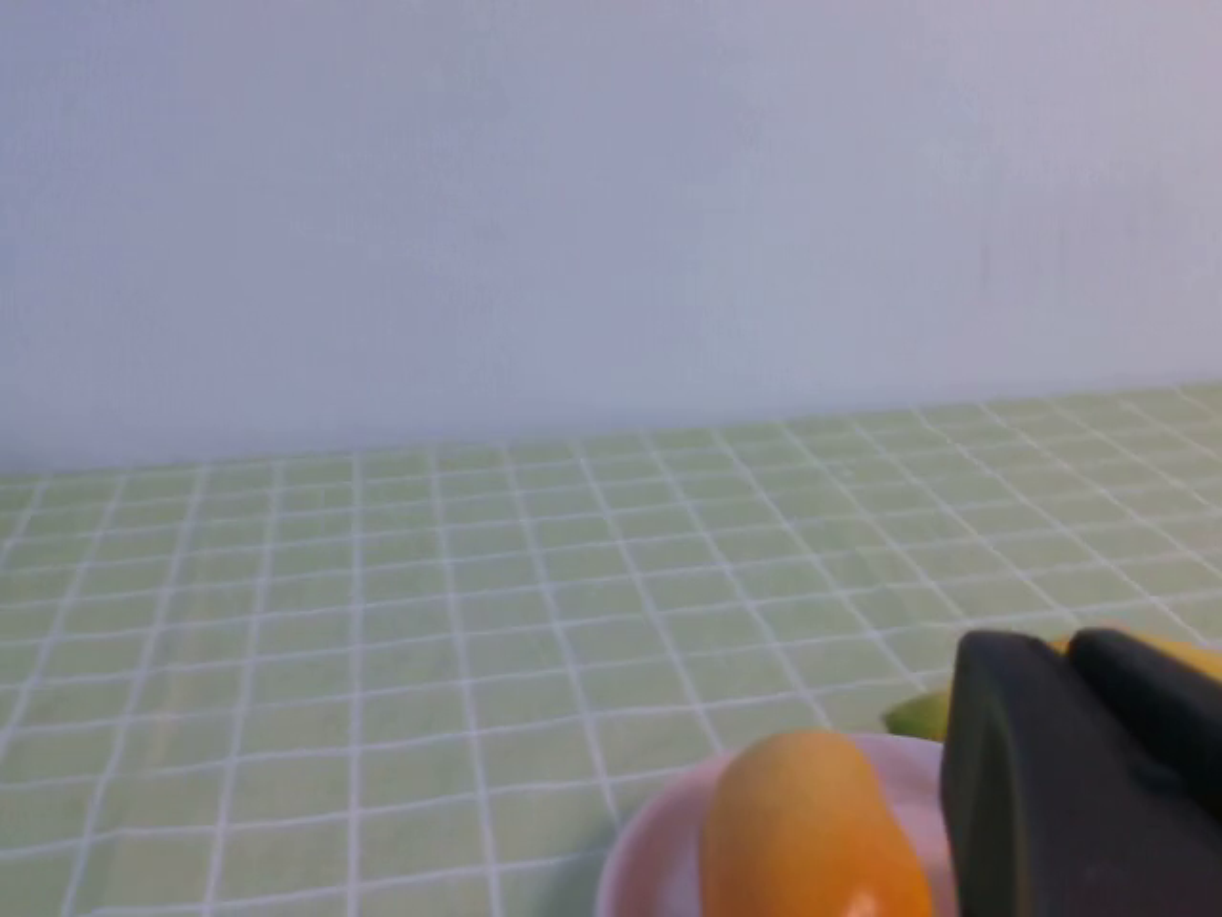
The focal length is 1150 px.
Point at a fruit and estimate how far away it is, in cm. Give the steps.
Pixel: (804, 839)
Opposite edges: (703, 824), (898, 824)
Apparent size = 898 - 703 = 195 px
Real size ≈ 5.7 cm
Depth = focal length × real size / apparent size = 1150 × 5.7 / 195 = 33.6 cm
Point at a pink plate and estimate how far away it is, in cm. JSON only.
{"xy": [646, 879], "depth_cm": 38.5}
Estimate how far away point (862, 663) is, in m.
0.511
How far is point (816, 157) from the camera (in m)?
0.704
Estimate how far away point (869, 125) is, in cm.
70.1
